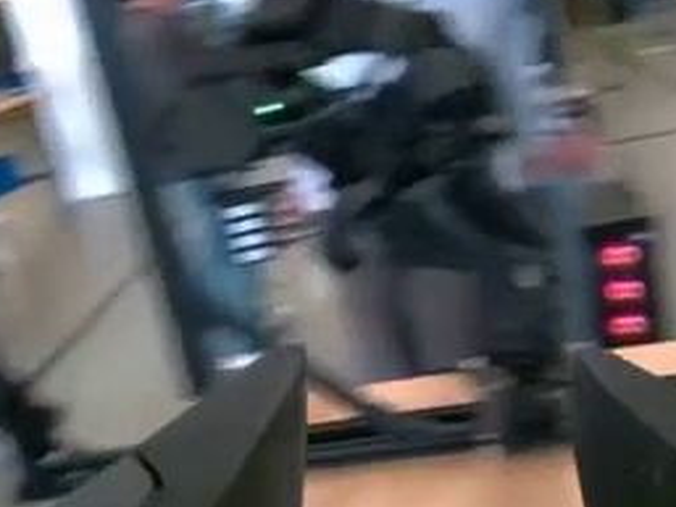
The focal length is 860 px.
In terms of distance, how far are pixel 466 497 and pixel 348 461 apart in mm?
161

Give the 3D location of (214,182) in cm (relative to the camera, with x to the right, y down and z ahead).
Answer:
(-33.2, -19.3, 232.2)

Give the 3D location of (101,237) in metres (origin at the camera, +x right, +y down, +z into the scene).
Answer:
(-1.443, -0.099, 5.276)

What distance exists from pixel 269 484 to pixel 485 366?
0.909 m

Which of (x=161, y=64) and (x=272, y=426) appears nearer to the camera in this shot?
(x=272, y=426)

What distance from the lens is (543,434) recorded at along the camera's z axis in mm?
929

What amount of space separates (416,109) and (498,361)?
484 millimetres

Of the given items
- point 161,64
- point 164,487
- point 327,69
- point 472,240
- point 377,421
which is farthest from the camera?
point 161,64

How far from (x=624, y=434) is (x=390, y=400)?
101.5 cm

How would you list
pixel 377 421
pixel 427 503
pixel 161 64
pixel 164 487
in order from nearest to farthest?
pixel 164 487 → pixel 427 503 → pixel 377 421 → pixel 161 64

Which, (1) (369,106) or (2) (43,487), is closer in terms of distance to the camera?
(1) (369,106)

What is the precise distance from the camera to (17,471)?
3.407 ft

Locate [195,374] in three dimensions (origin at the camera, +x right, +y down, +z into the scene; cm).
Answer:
(-15.8, 13.5, 96.4)

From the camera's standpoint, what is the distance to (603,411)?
3.69 inches

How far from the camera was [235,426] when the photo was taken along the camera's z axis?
8.1 cm

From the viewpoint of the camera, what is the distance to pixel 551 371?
3.058ft

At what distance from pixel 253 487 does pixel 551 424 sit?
0.901m

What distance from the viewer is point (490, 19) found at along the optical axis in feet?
5.448

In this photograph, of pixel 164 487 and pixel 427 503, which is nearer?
pixel 164 487

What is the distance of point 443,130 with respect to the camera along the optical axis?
564mm

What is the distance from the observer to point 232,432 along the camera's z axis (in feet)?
0.261

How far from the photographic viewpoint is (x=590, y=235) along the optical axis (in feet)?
8.241

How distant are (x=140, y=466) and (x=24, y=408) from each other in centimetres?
101.4
